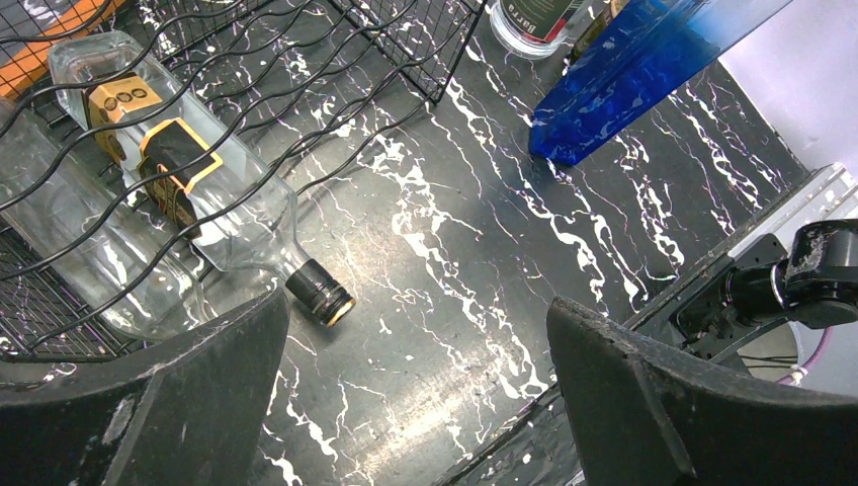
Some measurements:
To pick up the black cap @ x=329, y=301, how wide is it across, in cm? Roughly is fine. 3 cm
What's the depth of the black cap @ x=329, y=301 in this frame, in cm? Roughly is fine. 32 cm
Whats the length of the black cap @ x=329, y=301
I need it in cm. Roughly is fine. 5 cm
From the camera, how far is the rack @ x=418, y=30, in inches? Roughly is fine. 19 in
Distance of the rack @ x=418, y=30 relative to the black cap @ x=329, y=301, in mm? 333 mm
